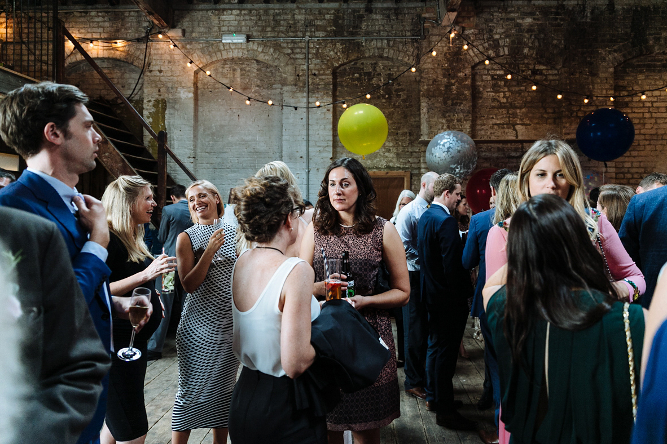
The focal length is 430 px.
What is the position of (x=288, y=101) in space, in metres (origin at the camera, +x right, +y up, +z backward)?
(-0.86, 2.30, -8.11)

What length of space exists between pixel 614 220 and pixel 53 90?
3.69m

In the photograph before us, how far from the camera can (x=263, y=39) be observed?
8072 millimetres

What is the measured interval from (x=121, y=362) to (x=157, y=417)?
1.41 meters

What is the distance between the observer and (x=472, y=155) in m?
6.59

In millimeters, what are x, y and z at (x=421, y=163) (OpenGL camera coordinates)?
(1664, 1119, -8063)

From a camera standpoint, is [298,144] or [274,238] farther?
[298,144]

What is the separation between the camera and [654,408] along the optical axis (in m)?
0.74

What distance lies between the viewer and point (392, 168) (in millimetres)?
8198

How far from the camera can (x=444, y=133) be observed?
673 centimetres

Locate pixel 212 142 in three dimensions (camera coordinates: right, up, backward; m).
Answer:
(-2.35, 1.55, -8.26)

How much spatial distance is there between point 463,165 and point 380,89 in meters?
2.62

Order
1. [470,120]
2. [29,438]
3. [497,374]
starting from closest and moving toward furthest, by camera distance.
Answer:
[29,438] < [497,374] < [470,120]

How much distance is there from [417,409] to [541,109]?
6795 millimetres

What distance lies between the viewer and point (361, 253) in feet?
6.52

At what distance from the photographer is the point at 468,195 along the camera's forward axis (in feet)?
22.8

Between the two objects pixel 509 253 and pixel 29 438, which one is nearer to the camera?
pixel 29 438

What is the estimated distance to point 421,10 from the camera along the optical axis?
7.99 meters

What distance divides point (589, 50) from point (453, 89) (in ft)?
8.61

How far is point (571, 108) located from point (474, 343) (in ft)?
18.0

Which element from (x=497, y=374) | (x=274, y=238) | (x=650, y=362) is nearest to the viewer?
(x=650, y=362)

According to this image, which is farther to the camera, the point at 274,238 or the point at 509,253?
the point at 274,238

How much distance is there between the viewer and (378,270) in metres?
2.06
